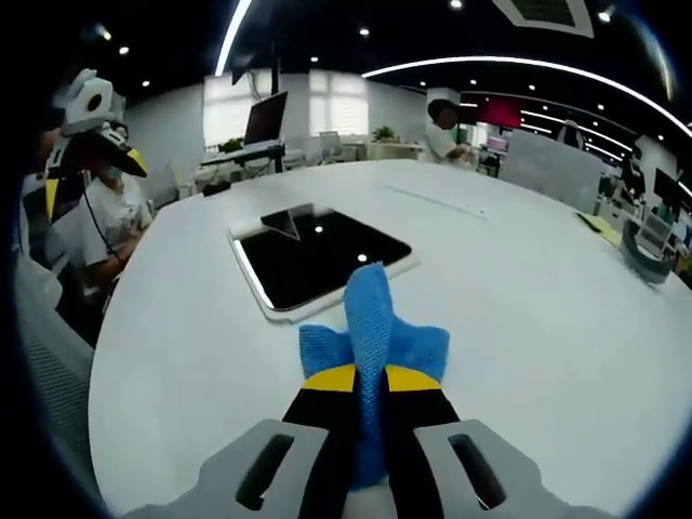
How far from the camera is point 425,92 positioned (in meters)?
5.172

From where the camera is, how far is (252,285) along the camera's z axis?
0.189m

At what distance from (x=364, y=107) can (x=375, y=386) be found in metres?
5.996

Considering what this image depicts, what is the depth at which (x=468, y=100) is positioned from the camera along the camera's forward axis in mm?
4670

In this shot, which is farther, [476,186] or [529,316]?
[476,186]

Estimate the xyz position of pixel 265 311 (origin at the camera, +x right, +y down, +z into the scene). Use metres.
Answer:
(-0.074, 0.036, 0.163)

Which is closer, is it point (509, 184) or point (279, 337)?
point (279, 337)

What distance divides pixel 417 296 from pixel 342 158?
438.2cm

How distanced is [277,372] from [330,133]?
14.437 ft

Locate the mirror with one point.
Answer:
[319,260]

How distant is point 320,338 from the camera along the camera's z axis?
130mm

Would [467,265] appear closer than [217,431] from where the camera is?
No

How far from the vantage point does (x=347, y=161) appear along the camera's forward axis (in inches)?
162.15

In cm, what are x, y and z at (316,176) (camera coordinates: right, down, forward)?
(-13.7, -27.2, 65.4)

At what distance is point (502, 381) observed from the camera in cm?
11.0

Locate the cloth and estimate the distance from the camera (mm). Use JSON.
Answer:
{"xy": [373, 335], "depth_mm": 115}

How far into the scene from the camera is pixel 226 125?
10.796 ft

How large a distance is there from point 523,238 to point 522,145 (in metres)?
0.784

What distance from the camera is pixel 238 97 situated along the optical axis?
3.149 metres
